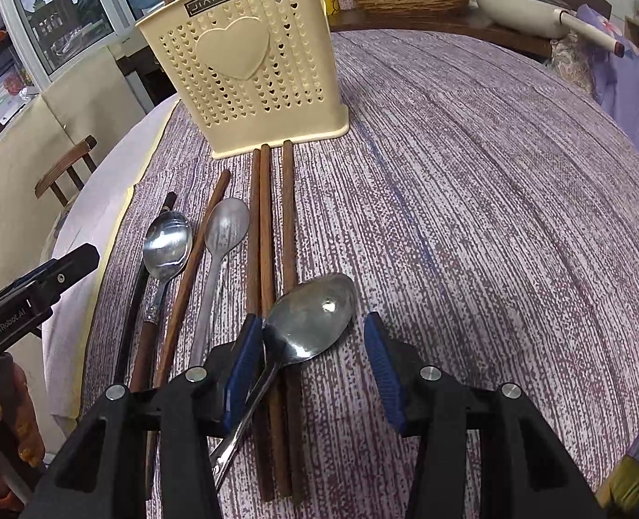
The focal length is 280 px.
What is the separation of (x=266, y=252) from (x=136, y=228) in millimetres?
147

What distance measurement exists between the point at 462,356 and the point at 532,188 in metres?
0.13

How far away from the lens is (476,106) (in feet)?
0.70

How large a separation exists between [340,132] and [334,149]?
0.02 meters

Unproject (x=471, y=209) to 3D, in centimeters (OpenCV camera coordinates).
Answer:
(9.2, -3.0, 15.3)

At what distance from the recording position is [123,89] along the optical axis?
0.70 meters

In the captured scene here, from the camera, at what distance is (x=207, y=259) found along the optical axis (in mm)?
176

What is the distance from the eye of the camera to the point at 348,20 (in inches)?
23.41

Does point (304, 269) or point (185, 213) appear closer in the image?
point (304, 269)

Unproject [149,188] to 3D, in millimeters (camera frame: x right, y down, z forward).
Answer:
(-178, -74, 253)

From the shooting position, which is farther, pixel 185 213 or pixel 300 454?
pixel 185 213

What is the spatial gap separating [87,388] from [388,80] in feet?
1.33

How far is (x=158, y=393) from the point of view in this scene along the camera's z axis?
7.0 cm

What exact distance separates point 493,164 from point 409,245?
0.10 m

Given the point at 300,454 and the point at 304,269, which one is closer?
the point at 300,454

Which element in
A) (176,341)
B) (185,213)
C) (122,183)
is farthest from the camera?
(122,183)

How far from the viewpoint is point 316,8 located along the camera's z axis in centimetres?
13.2

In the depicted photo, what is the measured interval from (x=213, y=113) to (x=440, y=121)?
7.70 inches

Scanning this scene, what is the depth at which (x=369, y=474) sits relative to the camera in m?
0.09

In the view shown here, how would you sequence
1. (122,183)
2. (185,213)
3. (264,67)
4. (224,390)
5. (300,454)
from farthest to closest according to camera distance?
(122,183), (185,213), (264,67), (300,454), (224,390)

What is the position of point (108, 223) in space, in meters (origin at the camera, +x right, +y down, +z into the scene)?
(-0.226, -0.037, 0.240)

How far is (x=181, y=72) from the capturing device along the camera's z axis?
169 millimetres

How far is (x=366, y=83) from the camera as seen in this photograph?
11.02 inches
